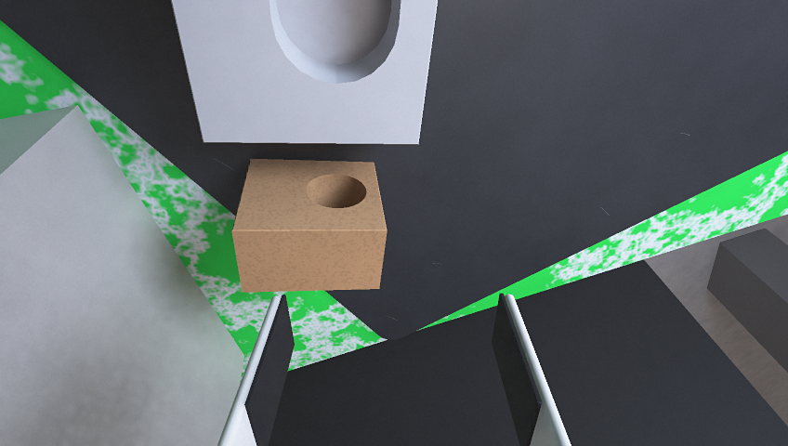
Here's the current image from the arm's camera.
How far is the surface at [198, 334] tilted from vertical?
0°
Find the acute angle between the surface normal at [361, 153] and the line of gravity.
0°
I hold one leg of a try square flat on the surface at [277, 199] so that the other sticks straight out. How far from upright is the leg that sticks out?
90°
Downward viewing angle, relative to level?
50°
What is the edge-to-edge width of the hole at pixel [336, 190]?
3 centimetres
